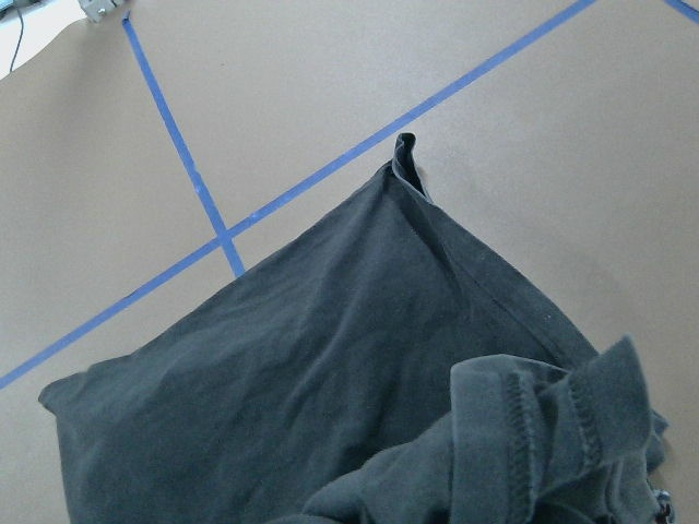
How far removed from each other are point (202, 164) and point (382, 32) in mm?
204

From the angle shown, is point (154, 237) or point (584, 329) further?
point (154, 237)

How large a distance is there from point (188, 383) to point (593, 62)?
0.382 metres

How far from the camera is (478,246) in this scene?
34.6cm

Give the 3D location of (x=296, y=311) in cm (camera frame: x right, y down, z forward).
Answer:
(-4.0, 3.7, 36.8)

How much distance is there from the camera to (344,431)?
31.8 cm

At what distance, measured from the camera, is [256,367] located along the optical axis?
1.152 feet

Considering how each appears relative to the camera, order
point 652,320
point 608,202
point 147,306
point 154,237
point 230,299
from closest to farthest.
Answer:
point 652,320, point 608,202, point 230,299, point 147,306, point 154,237

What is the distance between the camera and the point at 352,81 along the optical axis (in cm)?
44.8

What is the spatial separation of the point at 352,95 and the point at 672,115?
0.244 m

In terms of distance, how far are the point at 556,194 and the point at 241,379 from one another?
0.253 m

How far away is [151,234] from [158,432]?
177mm

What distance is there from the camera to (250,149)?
452 millimetres

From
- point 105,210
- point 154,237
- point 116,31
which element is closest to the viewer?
point 154,237

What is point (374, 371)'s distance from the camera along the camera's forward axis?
0.333 meters

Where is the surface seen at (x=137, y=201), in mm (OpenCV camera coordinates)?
(-198, -55, 469)

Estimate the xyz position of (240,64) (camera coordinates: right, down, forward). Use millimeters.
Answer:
(-109, -194, 501)

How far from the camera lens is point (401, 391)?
0.324m

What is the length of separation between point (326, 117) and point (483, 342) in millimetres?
238

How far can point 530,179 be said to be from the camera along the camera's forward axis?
360 millimetres

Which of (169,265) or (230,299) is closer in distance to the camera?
(230,299)

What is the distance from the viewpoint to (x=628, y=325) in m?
0.304

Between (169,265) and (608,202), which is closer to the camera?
(608,202)
